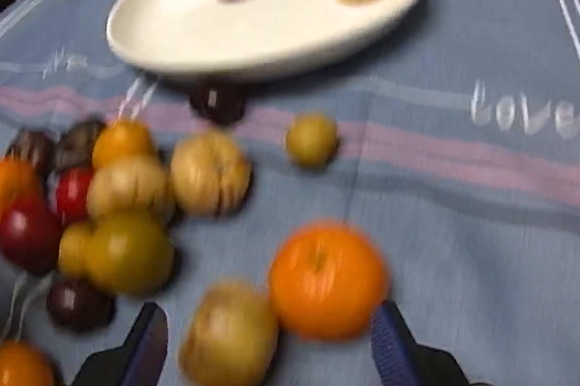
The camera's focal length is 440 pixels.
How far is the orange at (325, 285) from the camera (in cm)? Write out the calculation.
True size: about 4.4 cm
Edges: (298, 334), (357, 230)
Size in the image = sqrt((357 - 298)^2 + (334 - 230)^2) = 120 px
Depth = focal length * true size / size in the image = 440 * 4.4 / 120 = 16.1 cm
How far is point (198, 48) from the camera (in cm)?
31.6
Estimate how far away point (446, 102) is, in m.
0.235
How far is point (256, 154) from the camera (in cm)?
24.5
